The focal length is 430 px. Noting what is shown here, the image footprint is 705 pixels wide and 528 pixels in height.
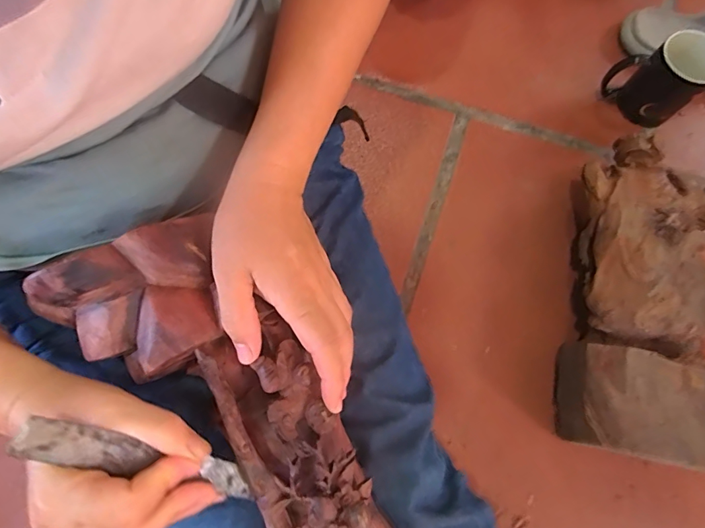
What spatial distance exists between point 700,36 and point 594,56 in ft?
0.39

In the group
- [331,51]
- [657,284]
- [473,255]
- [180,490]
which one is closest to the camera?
[180,490]

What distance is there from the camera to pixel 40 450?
21.5cm

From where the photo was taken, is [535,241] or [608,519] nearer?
[608,519]

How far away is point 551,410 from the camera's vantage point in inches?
20.05

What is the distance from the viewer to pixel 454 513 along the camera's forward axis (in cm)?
32.7

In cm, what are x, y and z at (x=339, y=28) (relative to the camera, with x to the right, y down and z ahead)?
(-0.8, -14.6, 26.9)

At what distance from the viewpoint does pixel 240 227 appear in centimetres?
26.0

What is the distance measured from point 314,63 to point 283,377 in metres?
0.20

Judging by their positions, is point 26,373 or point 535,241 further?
point 535,241

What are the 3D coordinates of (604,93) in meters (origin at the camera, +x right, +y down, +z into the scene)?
(0.361, -0.245, 0.634)

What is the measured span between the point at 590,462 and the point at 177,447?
18.04 inches

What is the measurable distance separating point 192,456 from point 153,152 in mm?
190

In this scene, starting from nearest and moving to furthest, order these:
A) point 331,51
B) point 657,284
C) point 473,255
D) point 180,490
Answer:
1. point 180,490
2. point 331,51
3. point 657,284
4. point 473,255

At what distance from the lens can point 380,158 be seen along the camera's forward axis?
607mm

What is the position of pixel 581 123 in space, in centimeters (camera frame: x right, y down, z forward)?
(32.2, -19.9, 62.2)

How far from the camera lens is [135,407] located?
0.24 m

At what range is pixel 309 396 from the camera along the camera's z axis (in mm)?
278

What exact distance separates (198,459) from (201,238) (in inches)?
5.26

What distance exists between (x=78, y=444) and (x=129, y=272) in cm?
9.9

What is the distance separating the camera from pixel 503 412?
510 millimetres

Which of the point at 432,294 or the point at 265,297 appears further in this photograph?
the point at 432,294

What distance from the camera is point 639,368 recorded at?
0.44 m
